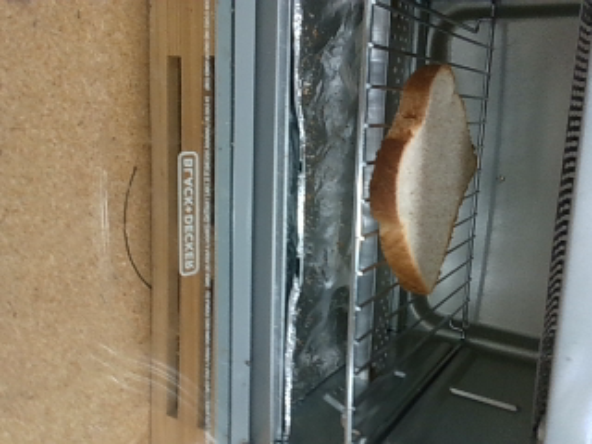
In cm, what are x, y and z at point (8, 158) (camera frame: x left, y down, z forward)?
(13.5, -2.8, 25.9)

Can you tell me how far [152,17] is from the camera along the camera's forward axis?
0.31 m

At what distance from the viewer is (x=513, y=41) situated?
17.39 inches

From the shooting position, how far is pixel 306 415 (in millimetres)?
362

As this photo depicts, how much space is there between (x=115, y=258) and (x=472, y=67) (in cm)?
31.3

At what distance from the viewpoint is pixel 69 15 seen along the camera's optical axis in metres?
0.27

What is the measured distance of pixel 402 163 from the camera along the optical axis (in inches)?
10.69

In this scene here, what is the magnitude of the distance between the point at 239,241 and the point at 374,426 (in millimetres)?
146

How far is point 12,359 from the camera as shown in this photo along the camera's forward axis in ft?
0.90

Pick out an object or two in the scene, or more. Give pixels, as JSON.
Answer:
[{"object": "wire rack", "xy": [382, 278]}]

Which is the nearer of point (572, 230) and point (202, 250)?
point (572, 230)

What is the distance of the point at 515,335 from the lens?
466 millimetres

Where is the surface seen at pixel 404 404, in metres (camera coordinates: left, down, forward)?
(-0.066, 0.122, 0.375)

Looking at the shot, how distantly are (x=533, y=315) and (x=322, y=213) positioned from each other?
0.21 metres

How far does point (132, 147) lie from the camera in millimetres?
316

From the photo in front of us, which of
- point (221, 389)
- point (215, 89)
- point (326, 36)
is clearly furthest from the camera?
point (326, 36)

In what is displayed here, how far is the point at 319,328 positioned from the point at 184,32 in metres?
0.21

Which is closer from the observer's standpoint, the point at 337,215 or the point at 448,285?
the point at 337,215
